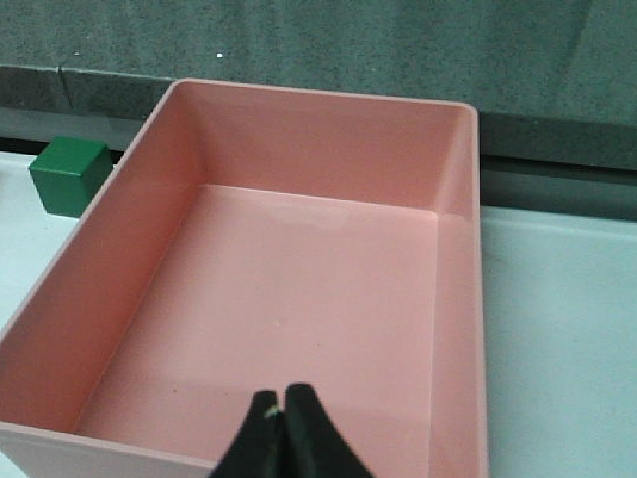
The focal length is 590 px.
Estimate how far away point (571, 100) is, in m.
0.47
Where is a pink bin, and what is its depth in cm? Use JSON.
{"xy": [278, 237], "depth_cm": 49.2}
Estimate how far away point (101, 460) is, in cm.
27.0
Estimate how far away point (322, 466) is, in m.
0.08
